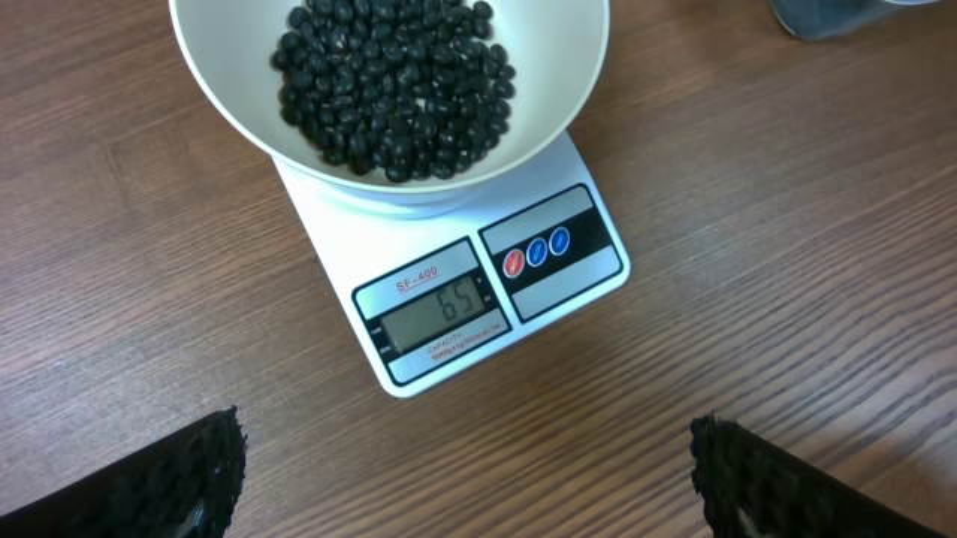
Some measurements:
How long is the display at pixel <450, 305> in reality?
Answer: about 2.0 inches
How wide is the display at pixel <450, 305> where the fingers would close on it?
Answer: about 0.8 inches
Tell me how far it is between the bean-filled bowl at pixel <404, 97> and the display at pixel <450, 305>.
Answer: about 4.2 inches
